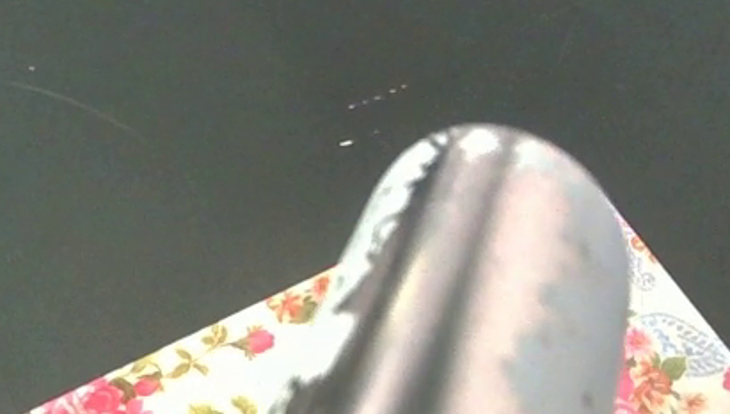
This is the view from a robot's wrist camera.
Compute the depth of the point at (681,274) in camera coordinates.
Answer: Looks like 30.5 cm.
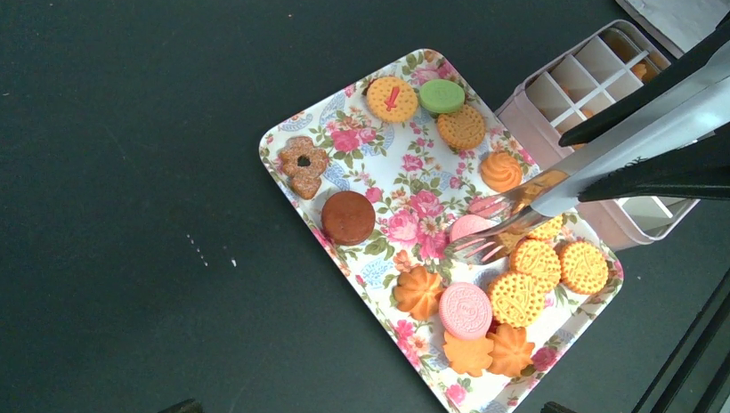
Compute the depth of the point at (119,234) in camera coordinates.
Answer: Looks like 29.5 cm.
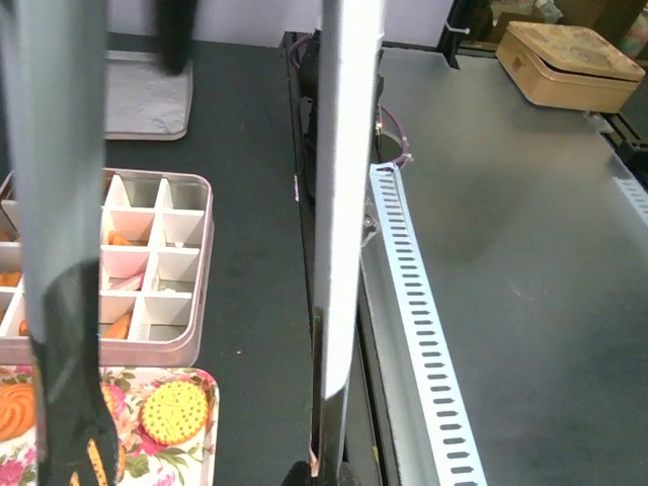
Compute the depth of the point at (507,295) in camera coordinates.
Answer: Looks like 46.6 cm.
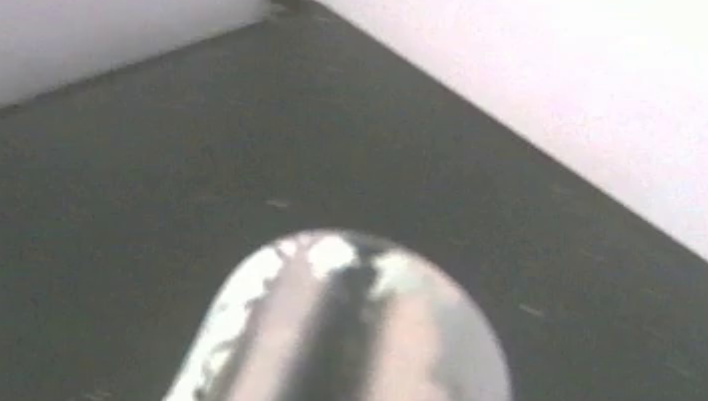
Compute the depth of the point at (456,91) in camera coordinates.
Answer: Looks like 72.7 cm.
